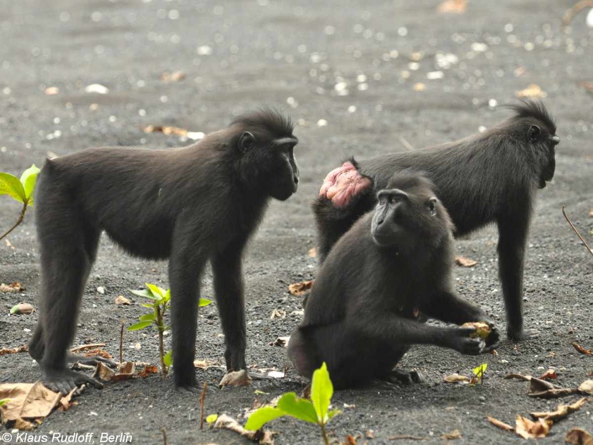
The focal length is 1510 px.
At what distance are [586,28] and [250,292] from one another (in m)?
18.8

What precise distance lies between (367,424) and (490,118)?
1451 cm

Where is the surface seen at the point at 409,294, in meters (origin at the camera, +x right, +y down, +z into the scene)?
(0.65, 0.42, 8.72)

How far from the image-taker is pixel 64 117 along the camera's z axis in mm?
22234

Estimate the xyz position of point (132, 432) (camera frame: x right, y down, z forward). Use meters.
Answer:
(-0.85, 1.09, 7.83)

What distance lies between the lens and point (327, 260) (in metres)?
9.30

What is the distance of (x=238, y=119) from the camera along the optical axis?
978cm

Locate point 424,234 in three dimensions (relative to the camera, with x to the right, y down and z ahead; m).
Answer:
(0.71, 0.07, 8.44)

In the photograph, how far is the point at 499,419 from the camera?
26.3 ft

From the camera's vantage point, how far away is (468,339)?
26.6 feet

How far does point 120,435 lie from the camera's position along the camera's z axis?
7.74m

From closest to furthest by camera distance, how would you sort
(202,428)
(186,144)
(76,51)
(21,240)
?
1. (202,428)
2. (21,240)
3. (186,144)
4. (76,51)

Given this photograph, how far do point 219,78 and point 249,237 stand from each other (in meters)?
16.3

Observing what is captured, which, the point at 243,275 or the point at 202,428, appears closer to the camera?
the point at 202,428

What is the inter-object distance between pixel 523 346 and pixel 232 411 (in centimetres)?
290

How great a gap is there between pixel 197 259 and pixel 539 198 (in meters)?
9.01

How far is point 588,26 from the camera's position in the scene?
99.4 feet

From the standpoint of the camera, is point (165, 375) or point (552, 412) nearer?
point (552, 412)

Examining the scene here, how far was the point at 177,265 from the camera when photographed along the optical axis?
29.6 feet

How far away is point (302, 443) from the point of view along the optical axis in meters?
7.57

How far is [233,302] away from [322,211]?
1.21 metres

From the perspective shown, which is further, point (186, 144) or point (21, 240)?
point (186, 144)

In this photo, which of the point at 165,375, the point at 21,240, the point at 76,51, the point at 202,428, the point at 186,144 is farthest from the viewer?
the point at 76,51
